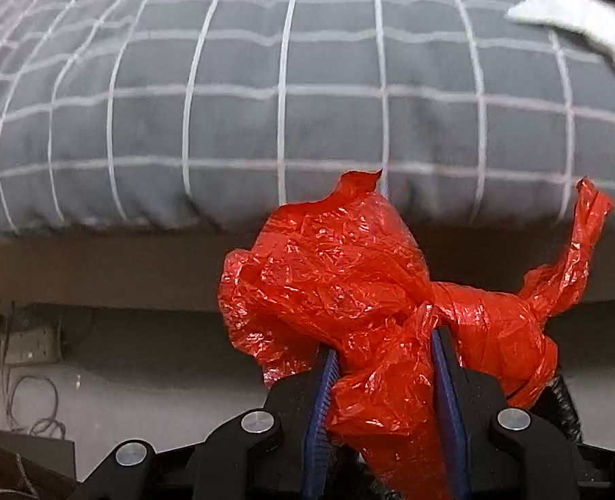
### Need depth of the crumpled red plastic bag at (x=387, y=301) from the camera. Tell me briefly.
4.4 in, roughly.

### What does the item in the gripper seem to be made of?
It seems to be made of thin, shiny plastic.

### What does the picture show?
A black gripper holds a crumpled red plastic bag in front of a bed or cushioned surface covered in grey checked fabric.

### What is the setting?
Indoors, apparently beside a bed

